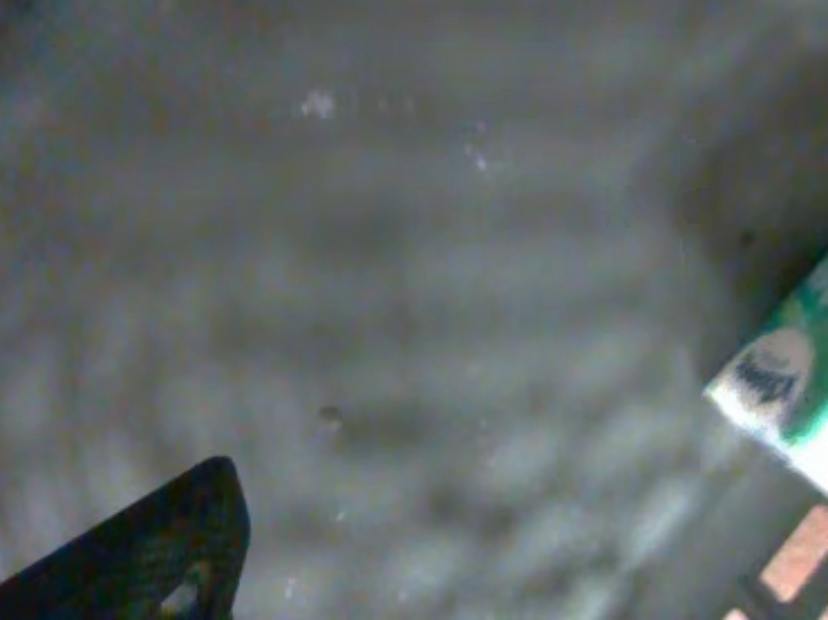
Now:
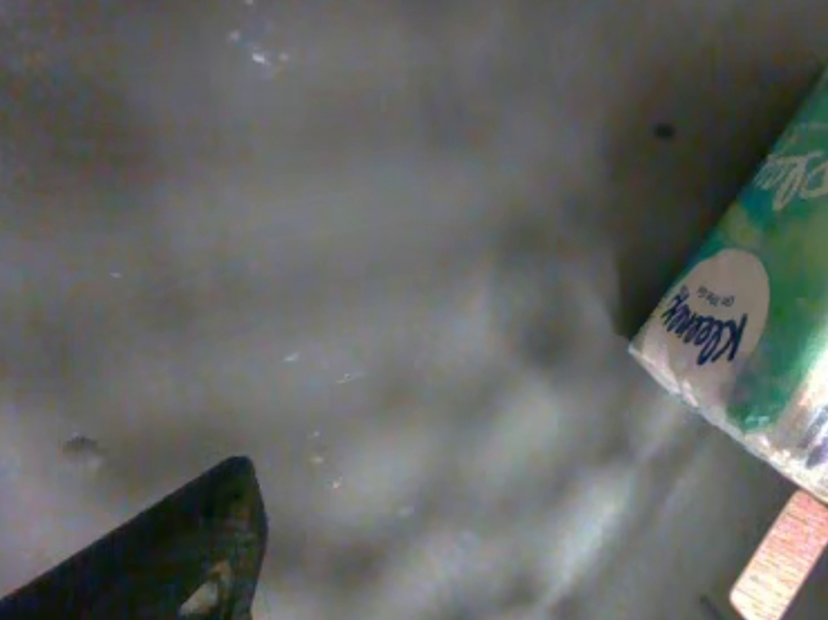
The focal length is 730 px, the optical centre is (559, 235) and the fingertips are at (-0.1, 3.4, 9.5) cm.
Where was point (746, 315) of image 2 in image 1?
[798, 372]
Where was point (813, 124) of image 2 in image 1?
out of view
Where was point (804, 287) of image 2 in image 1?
out of view
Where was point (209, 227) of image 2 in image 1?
[430, 273]
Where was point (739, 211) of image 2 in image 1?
[795, 302]
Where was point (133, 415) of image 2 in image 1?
[364, 395]
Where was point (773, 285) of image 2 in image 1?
[815, 355]
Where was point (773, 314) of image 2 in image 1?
[813, 374]
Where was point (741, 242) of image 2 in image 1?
[796, 324]
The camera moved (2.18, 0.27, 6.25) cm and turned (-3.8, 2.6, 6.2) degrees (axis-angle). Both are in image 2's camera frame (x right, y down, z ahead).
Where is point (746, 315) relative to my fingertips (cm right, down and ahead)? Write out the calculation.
Match in image 1: (798, 372)
Lens distortion: small
Corrected for the turn = (798, 372) rotated by (3.8, -2.6, -6.2) degrees = (770, 297)
Shift in x = 770 - 746 = 24 px
Pixels from centre = 770 - 559 = 211 px
Depth = (focal length × move right - pixels from centre × move ahead) / shift = (730 × 2.18 - 211 × 6.25) / 24 = (1591.4 - 1318.75) / 24 = 272.65 / 24 = 11.4 cm
Right of the camera = (x - centre x) × depth / focal length = (746 - 559) × 11.4 / 730 = 2.9 cm
Down from the camera = (y - centre y) × depth / focal length = (315 - 235) × 11.4 / 730 = 1.2 cm
Offset = (right, down, depth) - fingertips = (2.9, 1.2, 11.4) - (-0.1, 3.4, 9.5) = (3.0, -2.2, 1.9) cm
Would the fingertips close on that exact spot? no
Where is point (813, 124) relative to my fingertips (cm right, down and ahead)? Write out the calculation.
Match in image 1: out of view, so can't triangulate
Depth ≈ 13.3 cm
Right of the camera = (x - centre x) × depth / focal length = (813 - 559) × 13.3 / 730 = 4.6 cm
Down from the camera = (y - centre y) × depth / focal length = (124 - 235) × 13.3 / 730 = -2.0 cm
Offset = (right, down, depth) - fingertips = (4.6, -2.0, 13.3) - (-0.1, 3.4, 9.5) = (4.7, -5.4, 3.8) cm
Would the fingertips close on that exact spot? no
